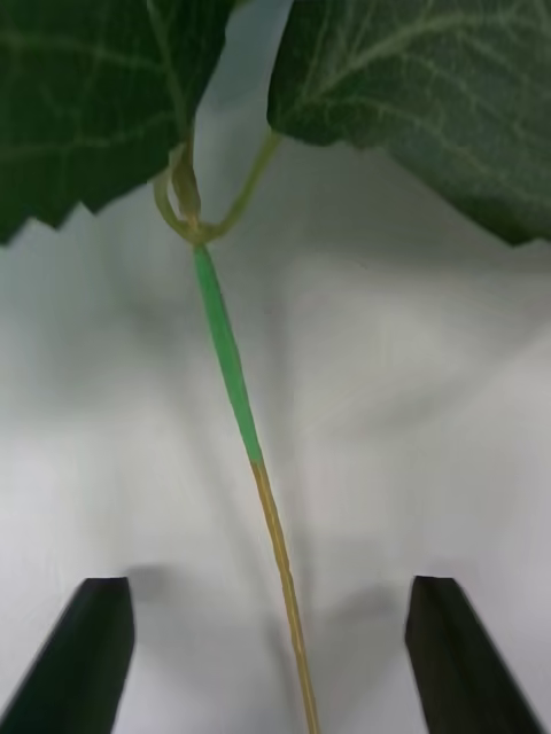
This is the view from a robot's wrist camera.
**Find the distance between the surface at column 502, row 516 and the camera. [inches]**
4.4 in, roughly.

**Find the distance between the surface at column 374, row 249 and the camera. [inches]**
4.1 in, roughly.

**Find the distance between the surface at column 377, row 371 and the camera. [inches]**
4.2 in, roughly.

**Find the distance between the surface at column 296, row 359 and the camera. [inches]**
4.2 in, roughly.

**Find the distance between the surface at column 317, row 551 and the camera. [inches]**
4.4 in, roughly.

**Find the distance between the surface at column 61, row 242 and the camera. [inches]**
4.0 in, roughly.

